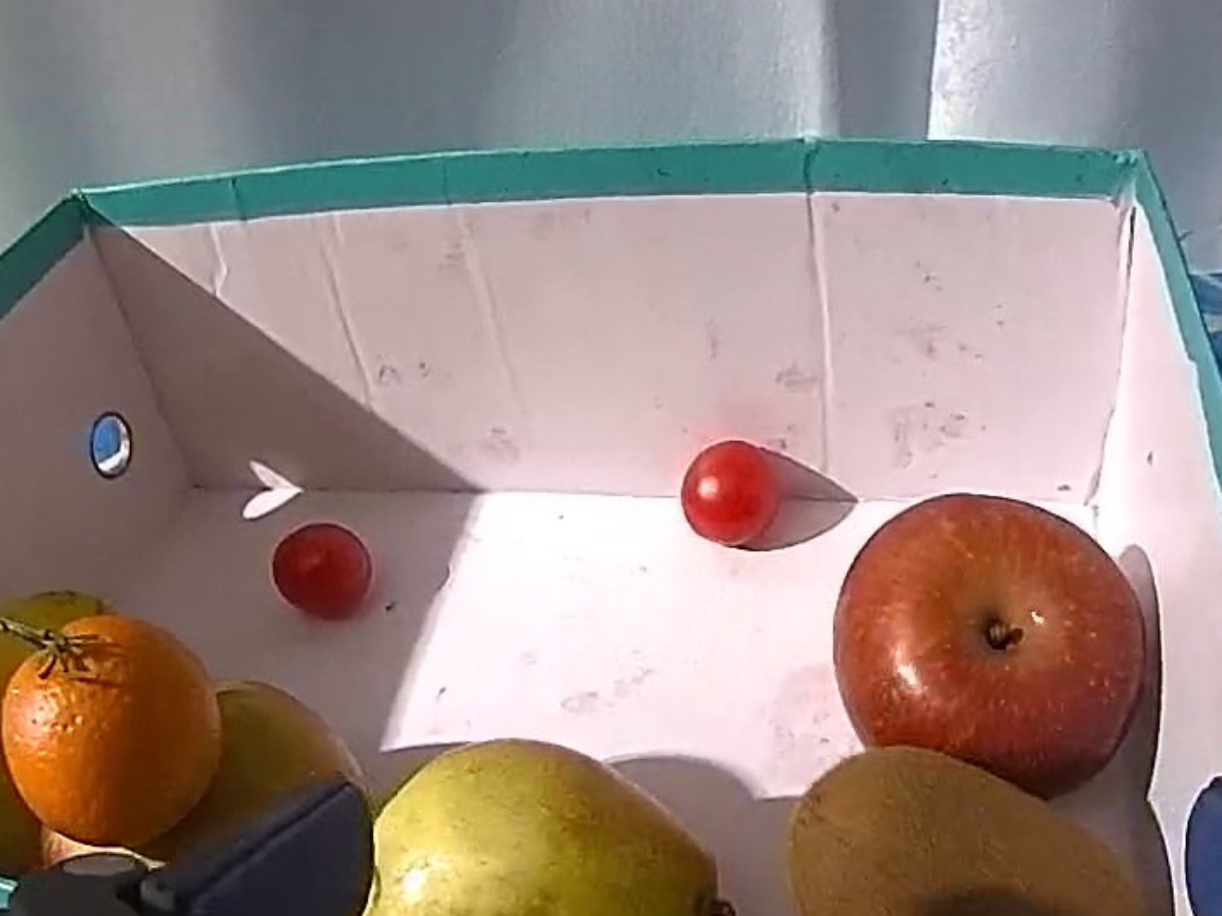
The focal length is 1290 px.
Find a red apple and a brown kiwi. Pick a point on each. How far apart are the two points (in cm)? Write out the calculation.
Red apple: at (992, 640), depth ~ 25.2 cm
Brown kiwi: at (934, 882), depth ~ 22.3 cm
Offset in the image plane ~ 4.3 cm
Depth offset = 25.2 - 22.3 = 2.9 cm
Straight-line distance = sqrt(offset in the image plane**2 + depth offset**2) = sqrt(4.3**2 + 2.9**2) = 5.2 cm
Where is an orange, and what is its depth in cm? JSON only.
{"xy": [109, 718], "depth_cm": 19.4}
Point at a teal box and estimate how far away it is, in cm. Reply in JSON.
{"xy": [474, 358], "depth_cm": 33.9}
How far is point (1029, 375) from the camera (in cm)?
32.2
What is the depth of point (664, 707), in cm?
30.6
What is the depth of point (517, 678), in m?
0.32
